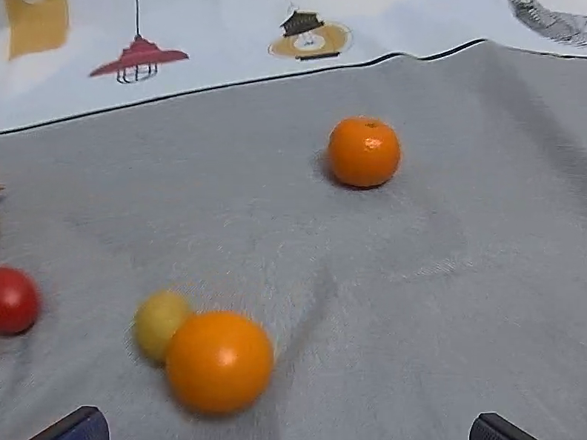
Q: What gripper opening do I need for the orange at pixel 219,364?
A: About 39 mm.
